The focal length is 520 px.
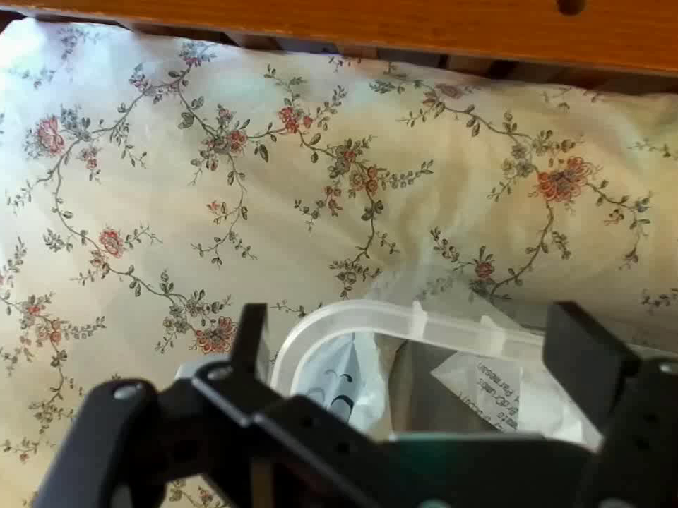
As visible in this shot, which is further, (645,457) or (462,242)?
(462,242)

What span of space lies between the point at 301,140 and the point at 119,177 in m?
0.18

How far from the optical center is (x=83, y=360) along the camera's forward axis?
527mm

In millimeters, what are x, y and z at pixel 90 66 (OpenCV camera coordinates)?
(-247, -186, 503)

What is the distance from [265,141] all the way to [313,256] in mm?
117

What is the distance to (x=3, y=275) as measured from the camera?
0.53 meters

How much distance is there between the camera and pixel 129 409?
0.319ft

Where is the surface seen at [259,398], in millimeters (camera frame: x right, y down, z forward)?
(-16, 29, 103)

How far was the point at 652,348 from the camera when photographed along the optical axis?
489mm

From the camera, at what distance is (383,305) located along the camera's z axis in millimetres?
216

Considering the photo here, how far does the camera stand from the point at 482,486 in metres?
0.09

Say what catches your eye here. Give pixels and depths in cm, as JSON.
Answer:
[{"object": "bed", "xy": [155, 204], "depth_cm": 50.1}, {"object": "storage bin", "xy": [373, 316], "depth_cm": 21.4}]

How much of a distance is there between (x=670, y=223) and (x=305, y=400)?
0.47 meters

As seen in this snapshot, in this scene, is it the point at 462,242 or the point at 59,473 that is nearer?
the point at 59,473

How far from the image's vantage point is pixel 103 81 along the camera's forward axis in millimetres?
500

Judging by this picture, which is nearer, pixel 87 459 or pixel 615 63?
pixel 87 459

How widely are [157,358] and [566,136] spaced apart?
1.450 ft

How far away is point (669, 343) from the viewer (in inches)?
19.25
